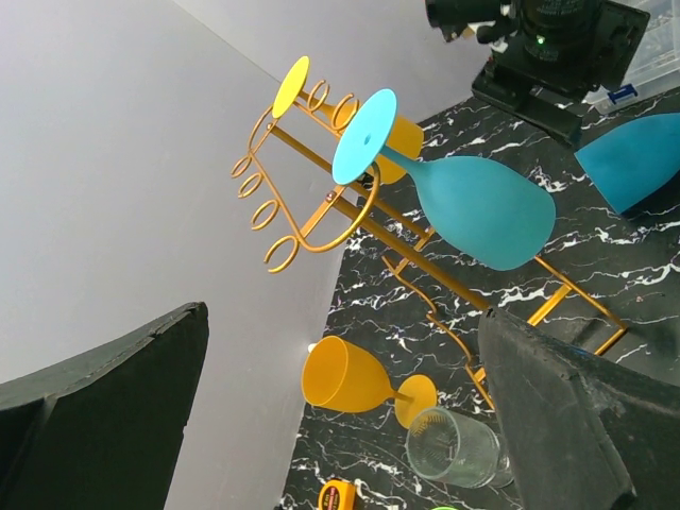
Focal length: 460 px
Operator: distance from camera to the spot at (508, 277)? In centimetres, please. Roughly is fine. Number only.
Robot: 60
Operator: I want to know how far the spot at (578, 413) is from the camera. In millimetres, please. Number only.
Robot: 85
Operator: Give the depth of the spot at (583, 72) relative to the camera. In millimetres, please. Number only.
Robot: 371
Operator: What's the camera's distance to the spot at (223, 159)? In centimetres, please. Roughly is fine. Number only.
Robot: 81
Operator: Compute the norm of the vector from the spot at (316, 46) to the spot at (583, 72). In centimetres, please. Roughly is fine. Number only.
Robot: 53
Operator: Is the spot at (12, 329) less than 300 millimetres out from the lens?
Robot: No
